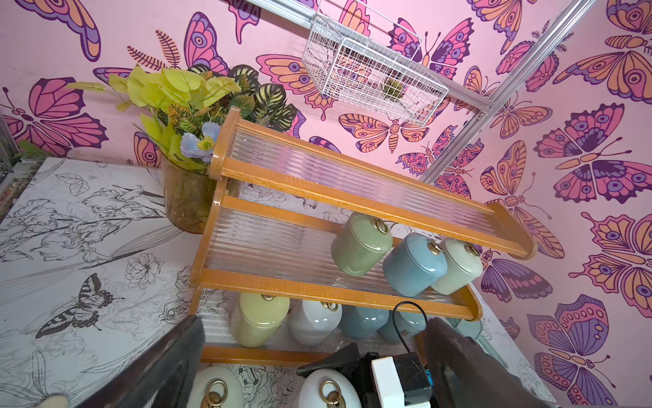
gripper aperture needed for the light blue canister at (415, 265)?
Around 0.098 m.

